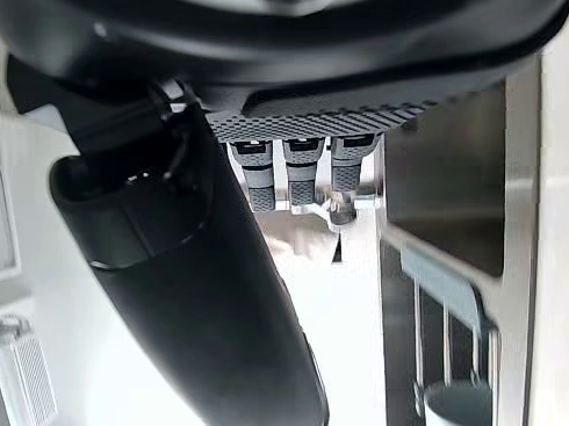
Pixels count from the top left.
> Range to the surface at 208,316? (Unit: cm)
The camera is separated from the surface at 208,316 by 6.4 centimetres.
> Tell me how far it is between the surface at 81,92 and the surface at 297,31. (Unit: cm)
The surface at 81,92 and the surface at 297,31 sit about 3.3 centimetres from each other.
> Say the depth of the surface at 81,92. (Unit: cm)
The scene depth at the surface at 81,92 is 5.1 centimetres.
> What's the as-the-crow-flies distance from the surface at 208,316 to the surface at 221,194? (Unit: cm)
The distance from the surface at 208,316 to the surface at 221,194 is 2.3 centimetres.
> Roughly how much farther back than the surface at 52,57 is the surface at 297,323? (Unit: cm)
Relative to the surface at 52,57, the surface at 297,323 is further back by 3.2 centimetres.
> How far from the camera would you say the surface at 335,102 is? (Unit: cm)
The distance from the camera to the surface at 335,102 comes out to 6.6 centimetres.
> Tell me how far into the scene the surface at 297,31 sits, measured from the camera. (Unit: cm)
The camera is separated from the surface at 297,31 by 4.8 centimetres.
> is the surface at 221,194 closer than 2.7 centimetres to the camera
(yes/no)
No
